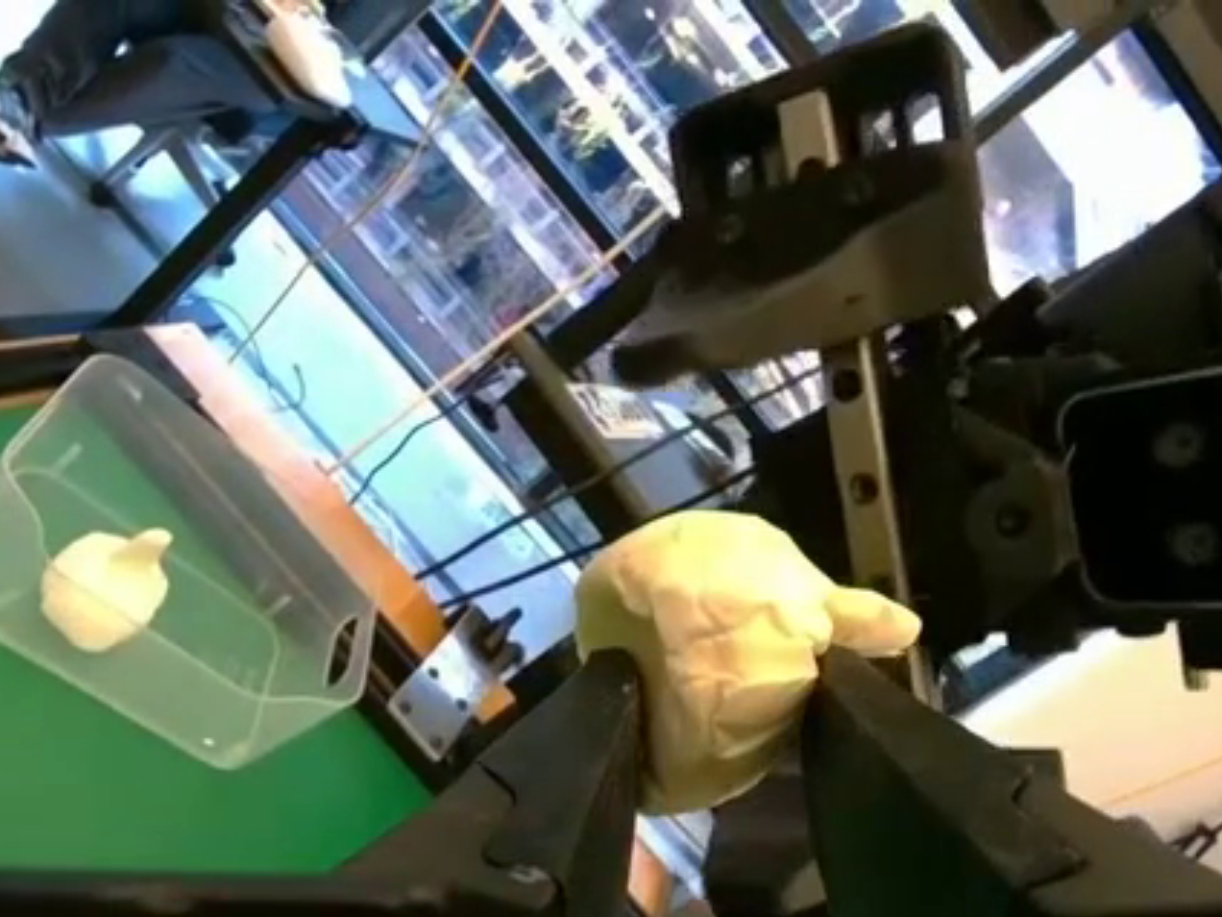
Input: I'd like to know the width of the garlic at pixel (108, 578).
Output: Approx. 2.2in.
